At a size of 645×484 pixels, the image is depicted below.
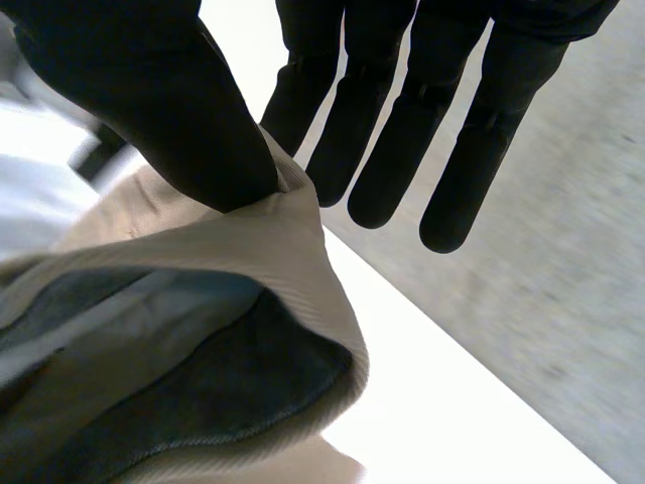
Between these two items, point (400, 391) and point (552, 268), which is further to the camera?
point (552, 268)

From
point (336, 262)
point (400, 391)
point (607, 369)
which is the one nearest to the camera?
point (400, 391)

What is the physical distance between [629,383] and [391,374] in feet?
1.221

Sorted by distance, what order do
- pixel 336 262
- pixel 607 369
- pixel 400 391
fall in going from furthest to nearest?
pixel 336 262 > pixel 607 369 > pixel 400 391

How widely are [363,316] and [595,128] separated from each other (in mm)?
471

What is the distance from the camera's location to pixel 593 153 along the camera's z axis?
62.1cm

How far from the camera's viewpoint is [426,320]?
2.470 feet

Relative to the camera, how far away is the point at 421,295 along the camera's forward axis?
0.787 meters

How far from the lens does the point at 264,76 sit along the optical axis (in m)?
0.890

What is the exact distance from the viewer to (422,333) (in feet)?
2.259

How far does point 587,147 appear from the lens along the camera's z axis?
626 millimetres

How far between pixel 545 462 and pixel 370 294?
34.7cm

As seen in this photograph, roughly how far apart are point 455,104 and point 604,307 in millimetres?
432

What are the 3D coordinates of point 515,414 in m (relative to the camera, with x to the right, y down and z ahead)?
(0.298, 0.267, 0.597)

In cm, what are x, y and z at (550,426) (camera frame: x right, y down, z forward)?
(37.1, 30.0, 63.0)

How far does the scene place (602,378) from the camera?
1.973 ft

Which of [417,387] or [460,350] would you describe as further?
[460,350]

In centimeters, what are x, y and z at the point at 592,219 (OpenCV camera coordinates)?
(42.9, -3.1, 61.8)

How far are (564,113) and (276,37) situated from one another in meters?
0.579

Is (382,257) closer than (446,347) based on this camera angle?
No

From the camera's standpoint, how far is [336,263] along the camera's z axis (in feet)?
2.511

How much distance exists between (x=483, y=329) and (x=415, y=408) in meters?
0.300

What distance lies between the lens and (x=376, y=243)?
856 millimetres
